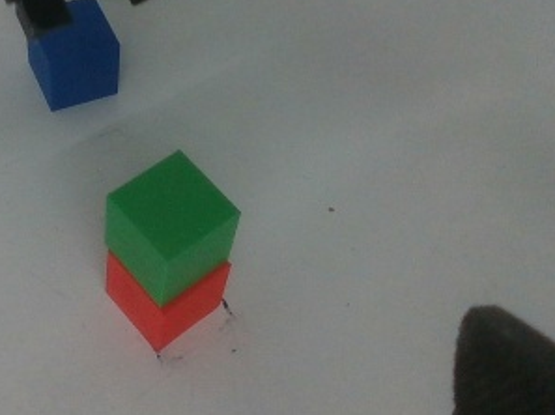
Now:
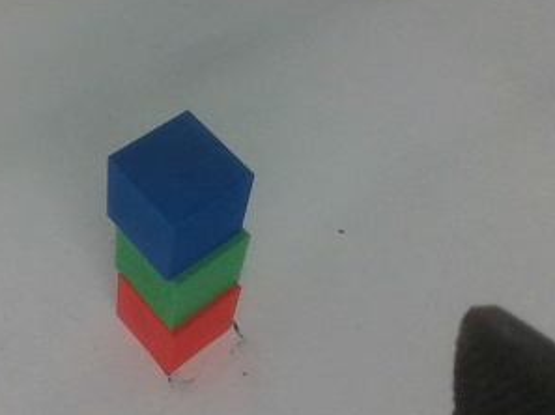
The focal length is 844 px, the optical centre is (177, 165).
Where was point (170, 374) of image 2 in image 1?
[159, 351]
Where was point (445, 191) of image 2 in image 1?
[436, 170]
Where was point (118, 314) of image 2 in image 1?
[107, 290]
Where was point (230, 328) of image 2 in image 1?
[220, 305]
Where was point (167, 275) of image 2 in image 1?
[158, 257]
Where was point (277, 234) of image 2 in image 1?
[267, 212]
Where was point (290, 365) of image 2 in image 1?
[279, 342]
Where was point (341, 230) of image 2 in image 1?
[331, 209]
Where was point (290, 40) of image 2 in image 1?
[282, 17]
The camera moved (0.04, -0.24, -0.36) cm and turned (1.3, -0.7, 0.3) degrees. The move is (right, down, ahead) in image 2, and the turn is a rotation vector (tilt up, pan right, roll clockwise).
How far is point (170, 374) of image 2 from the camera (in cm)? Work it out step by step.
Same point in image 1: (159, 351)
Lens distortion: small
With the camera's turn undone = (159, 351) rotated by (-1.3, 0.7, -0.3) degrees = (170, 371)
Parallax in y = 371 - 374 = -3 px, too small to triangulate
Depth by eye: about 49.1 cm
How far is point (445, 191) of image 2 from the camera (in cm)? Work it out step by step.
Same point in image 1: (436, 170)
Lens distortion: small
With the camera's turn undone = (436, 170) rotated by (-1.3, 0.7, -0.3) degrees = (447, 188)
Parallax in y = 188 - 191 = -3 px, too small to triangulate
Depth by eye: about 57.7 cm
